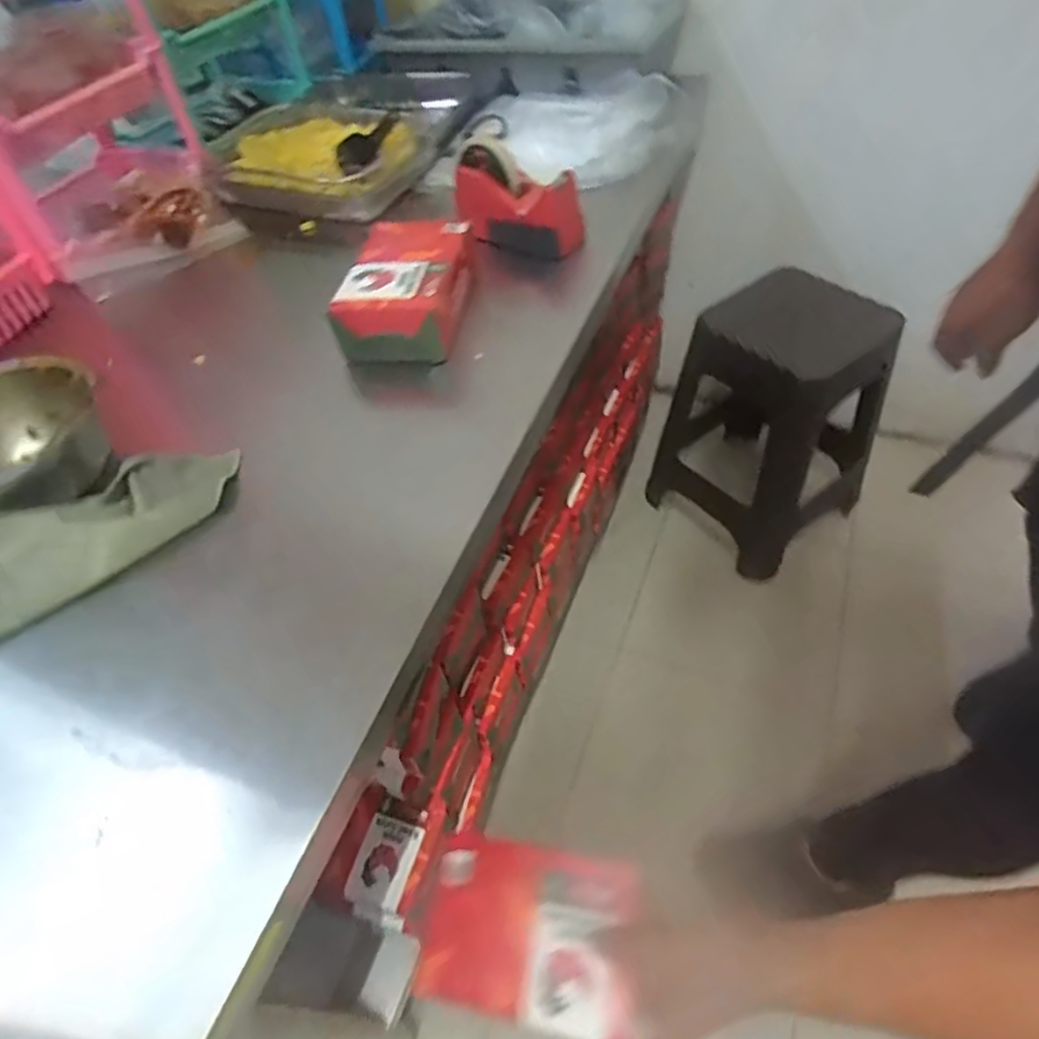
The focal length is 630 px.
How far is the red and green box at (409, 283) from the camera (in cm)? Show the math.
Edge pixels: (329, 301), (467, 301)
Physical size ≈ 14.6 cm
Size in pixels = 467 - 329 = 138 px
Distance from the camera = focal length × physical size / size in pixels = 630 × 14.6 / 138 = 66.7 cm
